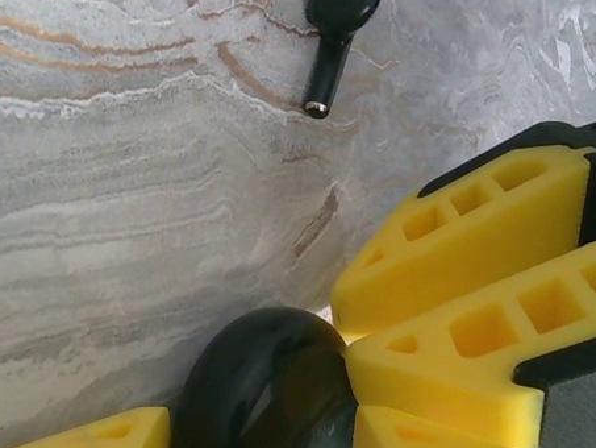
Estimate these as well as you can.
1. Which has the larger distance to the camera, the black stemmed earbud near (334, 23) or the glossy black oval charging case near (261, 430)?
black stemmed earbud
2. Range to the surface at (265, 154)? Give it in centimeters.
11.4
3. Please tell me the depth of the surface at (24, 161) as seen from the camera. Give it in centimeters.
7.3
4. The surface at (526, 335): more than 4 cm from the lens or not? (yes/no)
yes
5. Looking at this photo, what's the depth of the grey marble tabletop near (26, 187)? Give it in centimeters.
7.4
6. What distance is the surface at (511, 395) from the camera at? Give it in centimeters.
8.0
